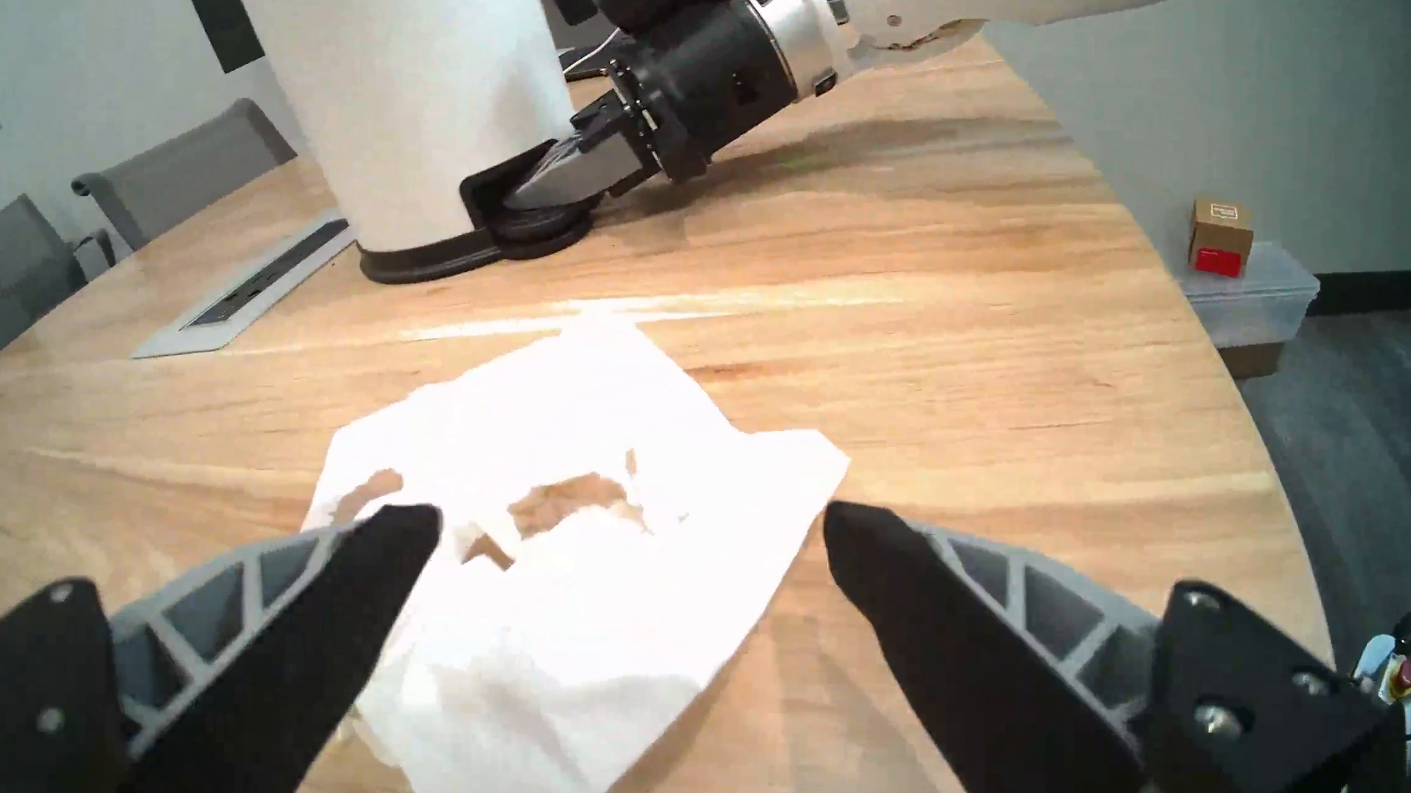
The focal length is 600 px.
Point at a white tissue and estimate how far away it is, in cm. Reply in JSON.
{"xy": [526, 683], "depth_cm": 10.4}
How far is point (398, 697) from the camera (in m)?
0.113
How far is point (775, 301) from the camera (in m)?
0.242
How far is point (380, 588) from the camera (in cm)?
9.0
